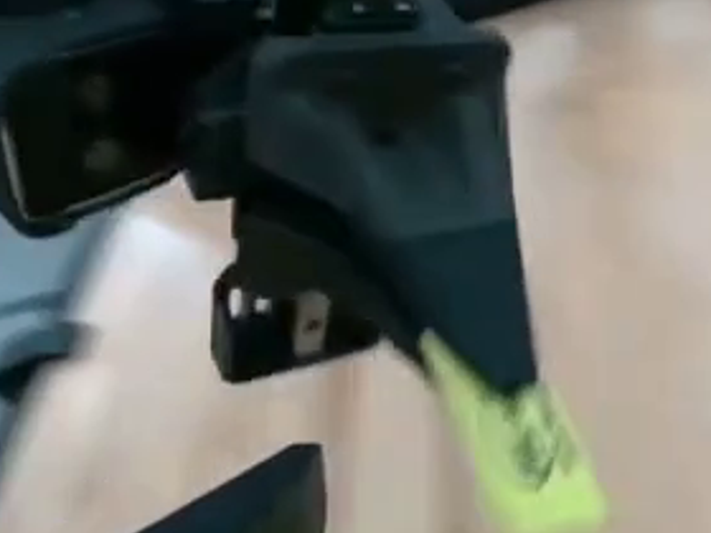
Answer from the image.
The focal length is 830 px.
- What's the straight distance from pixel x=432, y=234 over to pixel x=455, y=41, in centimetres? Number only.
= 4.4
- From the camera, how far is pixel x=498, y=244, in centimetres? Number only.
= 16.3
- Any idea how far pixel x=115, y=52 is from pixel x=151, y=374, in centimetres? Number only.
= 27.6
- Which is farther away in this picture, pixel x=681, y=105 or pixel x=432, y=234?
= pixel x=681, y=105
- Distance of pixel x=455, y=41 from the lens, in centimetres? Number only.
= 17.5
- How much distance separates the camera from pixel x=222, y=85, in centimetres? Number only.
= 19.1
